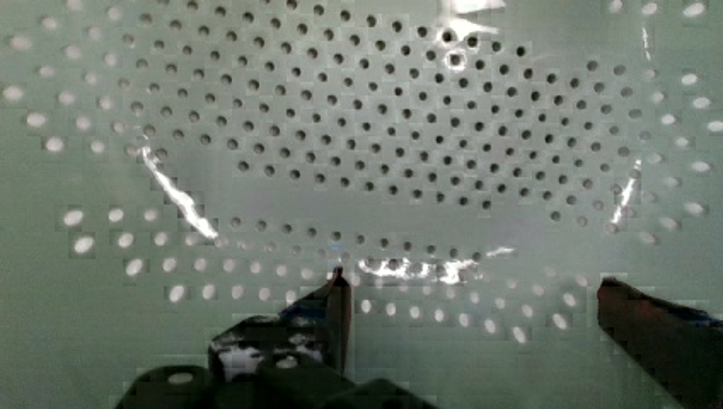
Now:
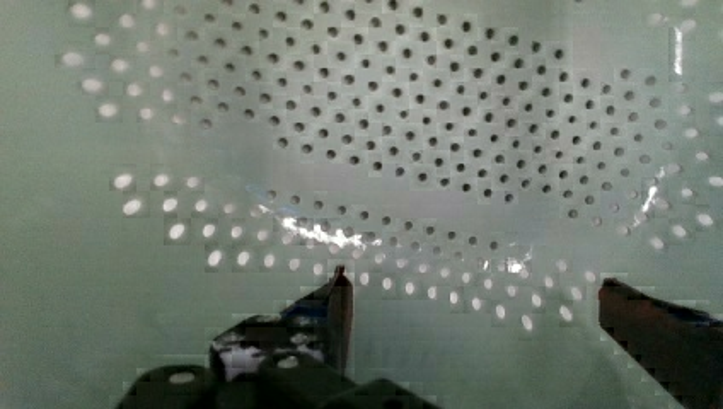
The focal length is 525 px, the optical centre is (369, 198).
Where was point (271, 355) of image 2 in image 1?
on the gripper
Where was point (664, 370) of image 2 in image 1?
on the gripper
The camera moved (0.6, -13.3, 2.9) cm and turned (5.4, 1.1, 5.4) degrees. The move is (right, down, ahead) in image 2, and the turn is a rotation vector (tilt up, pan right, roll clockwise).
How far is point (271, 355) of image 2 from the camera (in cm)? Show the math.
Same point in image 1: it moves with the camera, so can't triangulate
Estimated depth ~ 10.6 cm
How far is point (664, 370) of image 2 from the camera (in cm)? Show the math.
Same point in image 1: it moves with the camera, so can't triangulate
Estimated depth ~ 13.5 cm
